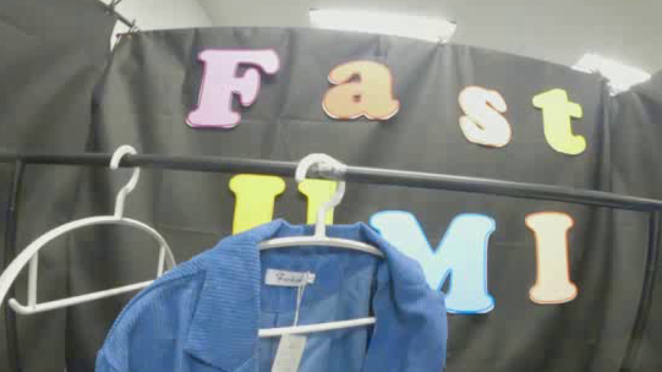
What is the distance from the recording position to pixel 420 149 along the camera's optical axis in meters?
1.216

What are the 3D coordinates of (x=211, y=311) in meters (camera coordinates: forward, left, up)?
(0.295, 0.098, -0.116)

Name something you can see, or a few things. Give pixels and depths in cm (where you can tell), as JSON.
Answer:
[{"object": "empty hanger", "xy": [77, 261]}, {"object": "white hanger", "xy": [319, 241]}, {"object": "black rail", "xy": [383, 175], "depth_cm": 41.1}]

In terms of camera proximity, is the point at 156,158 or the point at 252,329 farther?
the point at 156,158

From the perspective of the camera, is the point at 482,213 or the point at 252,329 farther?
the point at 482,213

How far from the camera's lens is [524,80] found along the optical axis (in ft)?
4.155

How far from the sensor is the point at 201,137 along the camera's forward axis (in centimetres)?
119.0

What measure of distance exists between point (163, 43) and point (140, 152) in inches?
19.67

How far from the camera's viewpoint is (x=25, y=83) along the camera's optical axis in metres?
0.877

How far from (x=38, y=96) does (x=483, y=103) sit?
146.0cm

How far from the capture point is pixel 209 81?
1.242m

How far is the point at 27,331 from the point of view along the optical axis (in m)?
0.770

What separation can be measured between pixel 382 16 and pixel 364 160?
6.996 ft

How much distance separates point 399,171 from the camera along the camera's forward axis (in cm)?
41.2

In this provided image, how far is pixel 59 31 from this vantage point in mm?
1019

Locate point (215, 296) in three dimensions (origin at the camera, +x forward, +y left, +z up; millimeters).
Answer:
(298, 94, -103)

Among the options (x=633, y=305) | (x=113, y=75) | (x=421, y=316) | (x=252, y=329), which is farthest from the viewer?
(x=113, y=75)

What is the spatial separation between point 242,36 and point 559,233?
4.306 ft
